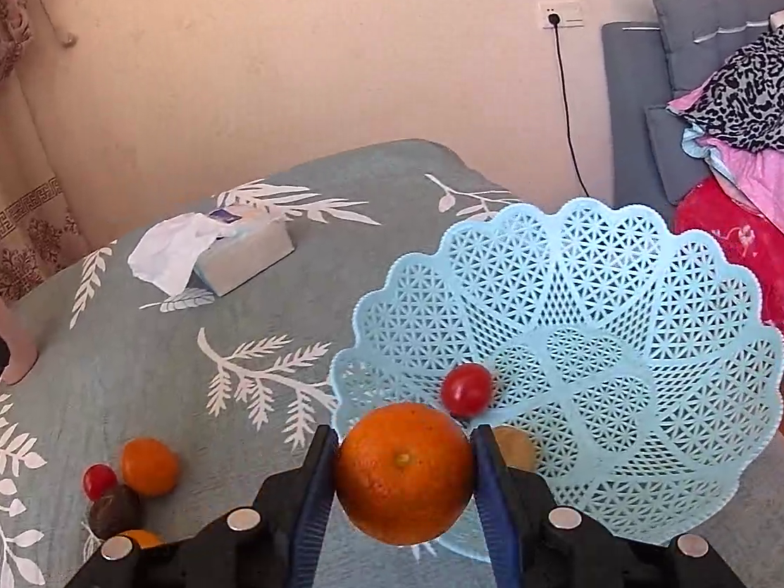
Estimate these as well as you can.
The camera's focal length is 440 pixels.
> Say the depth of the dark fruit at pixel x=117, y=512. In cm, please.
20.2 cm.
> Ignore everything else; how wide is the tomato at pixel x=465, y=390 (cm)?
2.7 cm.
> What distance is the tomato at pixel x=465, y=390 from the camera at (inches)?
8.6 in.
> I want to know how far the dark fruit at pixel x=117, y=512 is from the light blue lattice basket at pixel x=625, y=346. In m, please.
0.317 m.
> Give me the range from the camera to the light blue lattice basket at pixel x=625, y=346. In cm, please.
22.8 cm.
